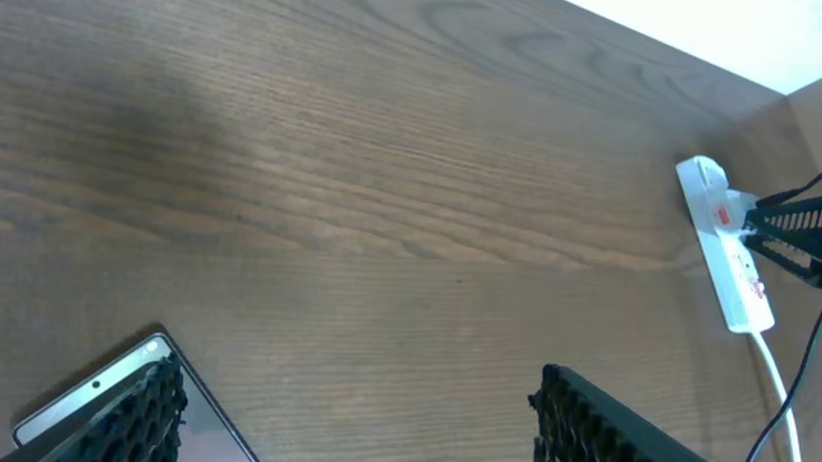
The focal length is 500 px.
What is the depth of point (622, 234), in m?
0.51
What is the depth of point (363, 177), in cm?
37.6
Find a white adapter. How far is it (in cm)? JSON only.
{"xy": [719, 203], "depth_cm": 54.9}
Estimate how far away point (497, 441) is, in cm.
35.2
